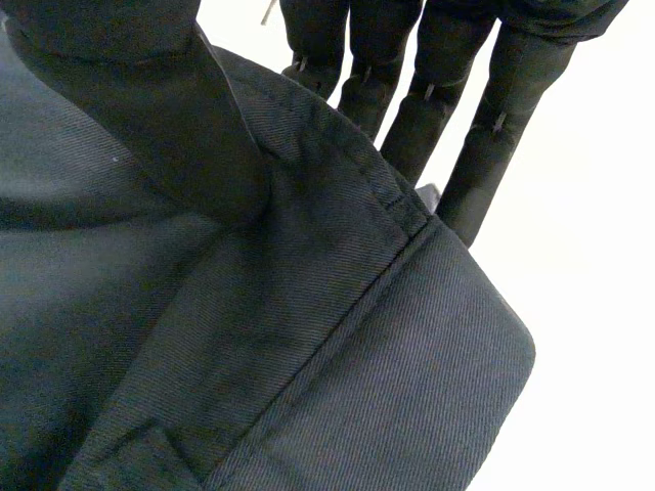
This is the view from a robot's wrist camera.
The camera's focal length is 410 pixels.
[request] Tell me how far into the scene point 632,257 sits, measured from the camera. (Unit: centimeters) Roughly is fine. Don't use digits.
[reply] Fifty-two centimetres
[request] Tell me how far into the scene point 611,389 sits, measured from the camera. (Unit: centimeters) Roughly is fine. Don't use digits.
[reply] Forty-nine centimetres
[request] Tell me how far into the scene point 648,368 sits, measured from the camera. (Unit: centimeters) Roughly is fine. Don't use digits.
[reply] Fifty-two centimetres
